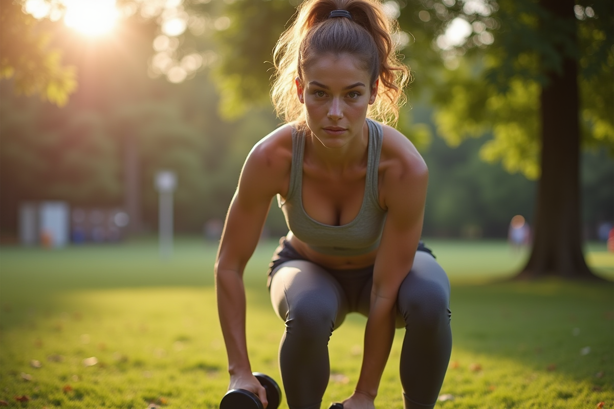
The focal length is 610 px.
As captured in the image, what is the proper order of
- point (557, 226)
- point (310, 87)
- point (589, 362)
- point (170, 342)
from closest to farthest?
point (310, 87) → point (589, 362) → point (170, 342) → point (557, 226)

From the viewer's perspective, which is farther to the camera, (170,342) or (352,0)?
(170,342)

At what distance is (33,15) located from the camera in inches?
233

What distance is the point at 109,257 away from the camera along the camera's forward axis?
2123cm

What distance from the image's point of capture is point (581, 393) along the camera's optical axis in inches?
147

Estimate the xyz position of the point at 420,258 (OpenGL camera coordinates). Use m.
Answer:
(0.55, -0.26, -2.93)

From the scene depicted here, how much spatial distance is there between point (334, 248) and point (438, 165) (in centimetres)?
4359

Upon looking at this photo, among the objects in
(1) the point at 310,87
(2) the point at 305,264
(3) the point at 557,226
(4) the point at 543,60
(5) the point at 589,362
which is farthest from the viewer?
(3) the point at 557,226

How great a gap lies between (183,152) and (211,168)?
4.76 metres

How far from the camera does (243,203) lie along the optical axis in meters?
2.79

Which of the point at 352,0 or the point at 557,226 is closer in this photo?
the point at 352,0

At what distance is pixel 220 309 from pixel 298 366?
509 mm

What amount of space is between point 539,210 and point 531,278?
1476 mm

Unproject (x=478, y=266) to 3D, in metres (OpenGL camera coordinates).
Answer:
(4.93, -1.77, -17.52)

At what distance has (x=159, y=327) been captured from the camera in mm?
6945

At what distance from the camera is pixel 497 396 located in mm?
3764

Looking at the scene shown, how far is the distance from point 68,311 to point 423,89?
9.95 m

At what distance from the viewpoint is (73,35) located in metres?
16.0

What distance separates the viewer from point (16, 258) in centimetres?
1950

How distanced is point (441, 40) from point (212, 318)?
827cm

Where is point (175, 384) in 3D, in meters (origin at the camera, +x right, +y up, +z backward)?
(-0.90, -1.23, -4.17)

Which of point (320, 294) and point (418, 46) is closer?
point (320, 294)

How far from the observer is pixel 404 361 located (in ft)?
8.80
